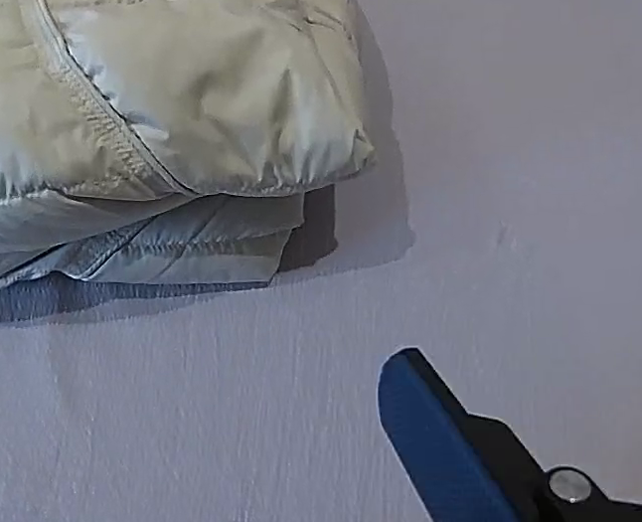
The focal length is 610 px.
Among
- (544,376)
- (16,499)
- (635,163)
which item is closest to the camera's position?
(16,499)

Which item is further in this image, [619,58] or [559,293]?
[619,58]

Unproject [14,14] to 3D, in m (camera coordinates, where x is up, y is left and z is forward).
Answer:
(0.100, 0.119, 0.211)

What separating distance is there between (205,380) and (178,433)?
0.076 feet

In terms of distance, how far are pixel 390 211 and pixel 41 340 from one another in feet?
0.54

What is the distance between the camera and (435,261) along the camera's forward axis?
0.27 meters

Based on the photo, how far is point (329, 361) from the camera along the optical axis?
0.24 metres

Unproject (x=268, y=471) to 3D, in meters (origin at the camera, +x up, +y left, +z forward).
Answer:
(-0.078, 0.016, 0.220)

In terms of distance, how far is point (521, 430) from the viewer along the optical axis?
242mm

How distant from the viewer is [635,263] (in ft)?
0.95

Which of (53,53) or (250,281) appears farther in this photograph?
(250,281)

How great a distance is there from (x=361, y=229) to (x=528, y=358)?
0.311 ft

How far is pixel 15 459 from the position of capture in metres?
0.21

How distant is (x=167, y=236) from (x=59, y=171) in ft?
0.17

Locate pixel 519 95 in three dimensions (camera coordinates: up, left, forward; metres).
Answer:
(0.088, -0.117, 0.332)

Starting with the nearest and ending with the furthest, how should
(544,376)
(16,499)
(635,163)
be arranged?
(16,499) → (544,376) → (635,163)

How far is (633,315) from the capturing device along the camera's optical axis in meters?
0.28

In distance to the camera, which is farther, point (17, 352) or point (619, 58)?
point (619, 58)

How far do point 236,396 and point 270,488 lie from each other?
39mm

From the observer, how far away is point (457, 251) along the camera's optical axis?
0.910 feet

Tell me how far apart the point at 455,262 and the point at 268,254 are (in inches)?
3.34

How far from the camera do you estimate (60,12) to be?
0.697 feet

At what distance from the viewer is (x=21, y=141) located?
7.75 inches
